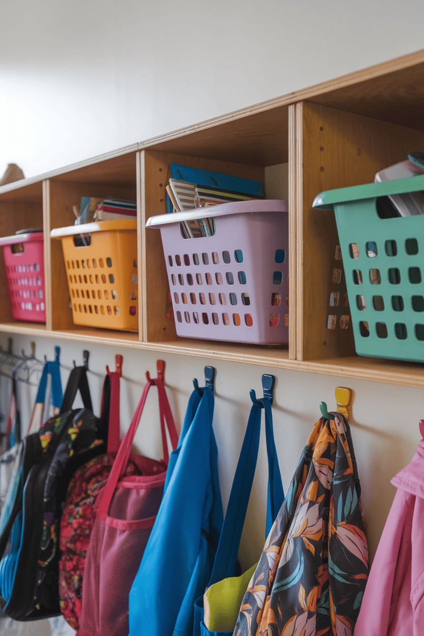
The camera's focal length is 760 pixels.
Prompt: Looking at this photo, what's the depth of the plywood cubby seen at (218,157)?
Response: Approx. 116 centimetres.

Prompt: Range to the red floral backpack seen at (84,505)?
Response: Approx. 131 centimetres.

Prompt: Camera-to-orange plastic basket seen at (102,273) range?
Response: Approx. 123 centimetres.

